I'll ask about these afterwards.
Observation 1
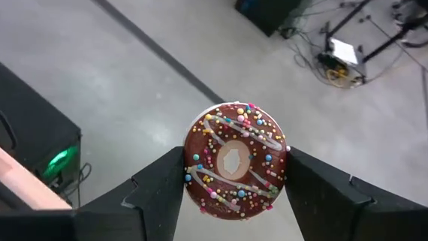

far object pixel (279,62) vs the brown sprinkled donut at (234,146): pixel (279,62)
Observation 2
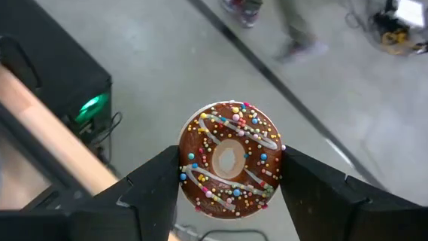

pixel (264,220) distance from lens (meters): 1.26
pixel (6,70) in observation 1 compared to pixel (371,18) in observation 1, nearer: pixel (6,70) in observation 1
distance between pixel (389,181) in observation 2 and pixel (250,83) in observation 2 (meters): 1.14
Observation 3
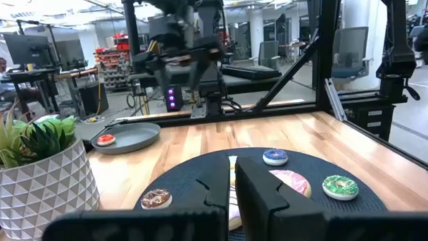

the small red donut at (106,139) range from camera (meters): 0.66
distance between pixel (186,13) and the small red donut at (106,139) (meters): 0.43
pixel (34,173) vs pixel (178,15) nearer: pixel (34,173)
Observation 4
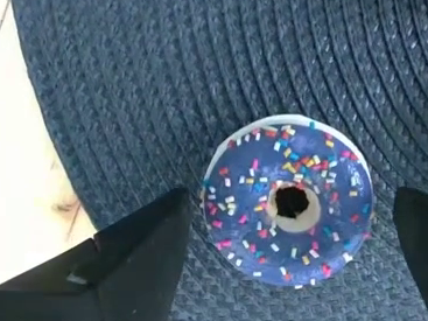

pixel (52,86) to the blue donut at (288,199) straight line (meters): 0.08
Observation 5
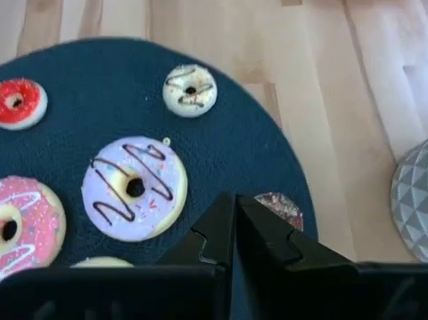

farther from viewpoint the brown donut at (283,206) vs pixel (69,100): pixel (69,100)
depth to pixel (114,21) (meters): 0.31
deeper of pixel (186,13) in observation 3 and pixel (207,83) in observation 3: pixel (207,83) in observation 3
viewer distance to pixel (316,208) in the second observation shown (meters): 0.08
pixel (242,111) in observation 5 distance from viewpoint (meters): 0.27
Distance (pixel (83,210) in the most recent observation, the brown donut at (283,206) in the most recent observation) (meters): 0.16
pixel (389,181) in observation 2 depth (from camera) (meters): 1.63
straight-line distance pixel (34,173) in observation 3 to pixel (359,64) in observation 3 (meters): 4.03
